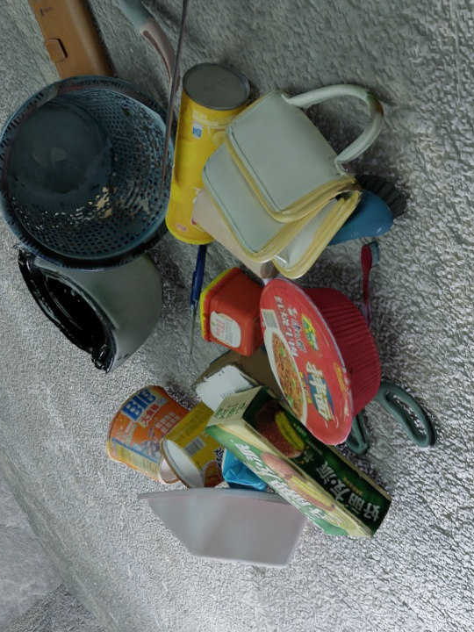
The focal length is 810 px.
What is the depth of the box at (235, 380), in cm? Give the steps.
Edge pixels: (193, 387), (270, 369)
Real size across the line of sight: about 11.0 cm
Apparent size = sqrt((270 - 193)^2 + (387 - 369)^2) = 79 px
Depth = focal length * real size / apparent size = 810 * 11.0 / 79 = 112.8 cm
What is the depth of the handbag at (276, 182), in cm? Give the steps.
Edge pixels: (357, 85), (231, 253)
Real size across the line of sight: about 19.2 cm
Apparent size = sqrt((357 - 231)^2 + (253 - 85)^2) = 210 px
Depth = focal length * real size / apparent size = 810 * 19.2 / 210 = 74.1 cm
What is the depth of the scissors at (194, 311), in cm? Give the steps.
Edge pixels: (206, 245), (190, 362)
Real size across the line of sight: about 15.4 cm
Apparent size = sqrt((206 - 190)^2 + (362 - 245)^2) = 118 px
Depth = focal length * real size / apparent size = 810 * 15.4 / 118 = 105.7 cm
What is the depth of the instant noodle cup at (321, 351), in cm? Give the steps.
Edge pixels: (275, 278), (345, 441)
Real size across the line of sight: about 19.5 cm
Apparent size = sqrt((345 - 275)^2 + (441 - 278)^2) = 177 px
Depth = focal length * real size / apparent size = 810 * 19.5 / 177 = 89.2 cm
